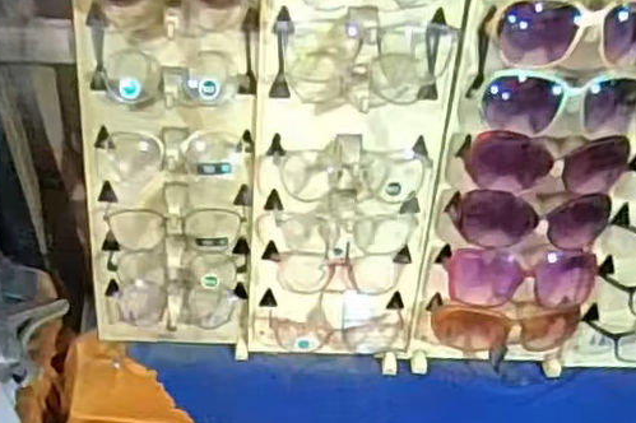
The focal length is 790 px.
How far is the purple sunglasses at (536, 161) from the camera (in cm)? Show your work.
Endpoints: (463, 158), (627, 164)
Actual size ≈ 14.7 cm
Size in the image = sqrt((627 - 463)^2 + (164 - 158)^2) = 164 px
Distance from the camera = focal length * actual size / size in the image = 790 * 14.7 / 164 = 70.8 cm
